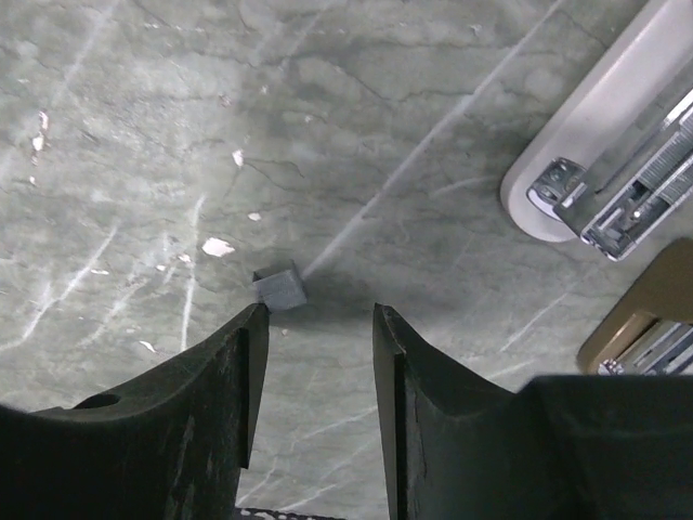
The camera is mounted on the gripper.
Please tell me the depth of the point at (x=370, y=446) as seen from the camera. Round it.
~0.20 m

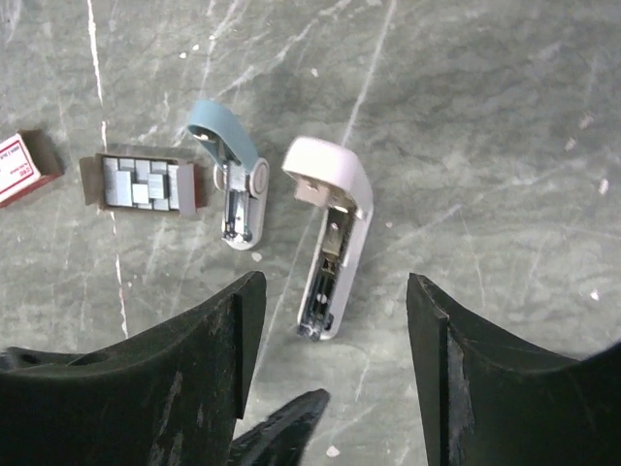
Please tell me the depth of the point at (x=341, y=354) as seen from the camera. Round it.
~0.30 m

